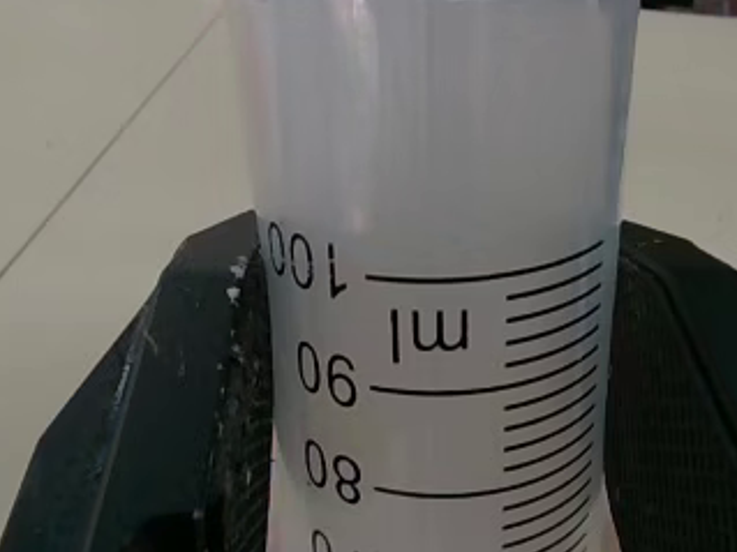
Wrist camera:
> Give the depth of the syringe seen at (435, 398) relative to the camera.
Maybe 0.079 m.
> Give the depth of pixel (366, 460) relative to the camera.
Maybe 0.083 m.
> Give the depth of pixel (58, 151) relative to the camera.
Maybe 0.432 m.
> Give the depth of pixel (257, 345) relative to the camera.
Maybe 0.082 m.
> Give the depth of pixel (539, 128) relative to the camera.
Maybe 0.072 m.
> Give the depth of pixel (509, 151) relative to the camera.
Maybe 0.072 m.
